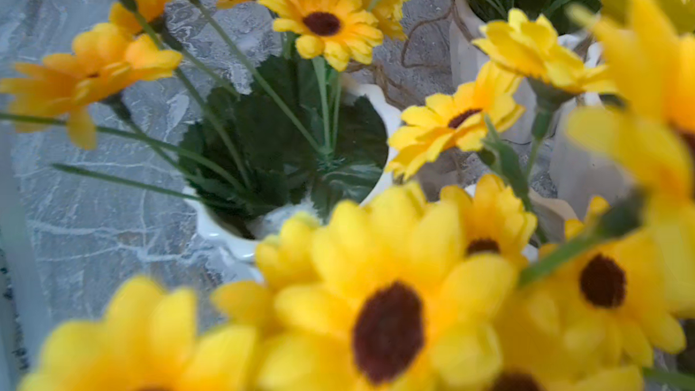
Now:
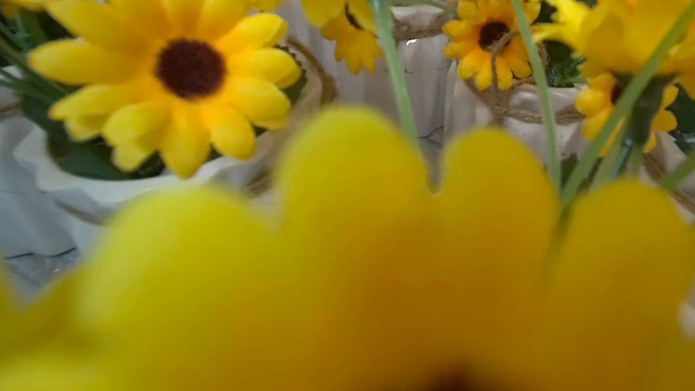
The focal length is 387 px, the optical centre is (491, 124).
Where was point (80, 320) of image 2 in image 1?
moved
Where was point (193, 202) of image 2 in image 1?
moved
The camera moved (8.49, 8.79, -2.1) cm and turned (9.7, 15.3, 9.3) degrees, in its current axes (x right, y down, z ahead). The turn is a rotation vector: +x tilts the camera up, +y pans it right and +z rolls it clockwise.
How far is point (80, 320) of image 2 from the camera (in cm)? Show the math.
Match in image 1: it moved, so can't triangulate
Estimated depth ≈ 3.1 cm
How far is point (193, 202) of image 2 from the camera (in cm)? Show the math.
Match in image 1: it moved, so can't triangulate
Estimated depth ≈ 3.6 cm
